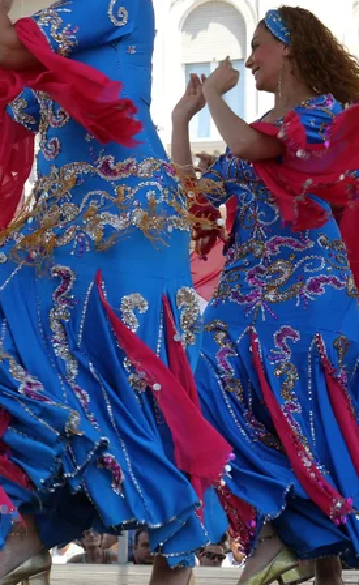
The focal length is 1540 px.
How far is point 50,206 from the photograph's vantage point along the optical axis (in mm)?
3471

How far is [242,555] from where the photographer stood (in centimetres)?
454

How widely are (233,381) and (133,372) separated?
967 mm

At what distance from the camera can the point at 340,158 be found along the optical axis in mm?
4198

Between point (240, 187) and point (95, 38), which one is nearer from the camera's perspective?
point (95, 38)

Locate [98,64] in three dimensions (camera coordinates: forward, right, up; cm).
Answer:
(344, -18, 51)

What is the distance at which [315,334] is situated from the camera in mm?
4336

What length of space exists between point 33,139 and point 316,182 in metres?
0.88

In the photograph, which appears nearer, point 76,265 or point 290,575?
point 76,265

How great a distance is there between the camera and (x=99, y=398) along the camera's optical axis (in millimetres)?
3268

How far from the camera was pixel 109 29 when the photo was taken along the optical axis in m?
3.41

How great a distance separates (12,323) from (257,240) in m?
1.27

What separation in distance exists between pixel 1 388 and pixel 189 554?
0.58 metres

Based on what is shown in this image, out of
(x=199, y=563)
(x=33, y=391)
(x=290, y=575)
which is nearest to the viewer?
(x=33, y=391)

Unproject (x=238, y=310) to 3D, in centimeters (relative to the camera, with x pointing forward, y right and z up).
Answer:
(437, 17, -5)

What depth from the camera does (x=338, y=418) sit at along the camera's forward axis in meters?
4.32

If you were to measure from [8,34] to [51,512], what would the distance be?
1.04m

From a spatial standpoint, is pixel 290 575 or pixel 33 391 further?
pixel 290 575

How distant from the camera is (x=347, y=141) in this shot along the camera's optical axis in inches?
165

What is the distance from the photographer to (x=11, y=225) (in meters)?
3.54

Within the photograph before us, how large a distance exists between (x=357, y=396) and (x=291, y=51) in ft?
3.45

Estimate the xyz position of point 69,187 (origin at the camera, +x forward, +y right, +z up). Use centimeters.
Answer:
(344, -25, 24)

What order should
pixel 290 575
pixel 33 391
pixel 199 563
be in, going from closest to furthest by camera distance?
pixel 33 391 → pixel 290 575 → pixel 199 563
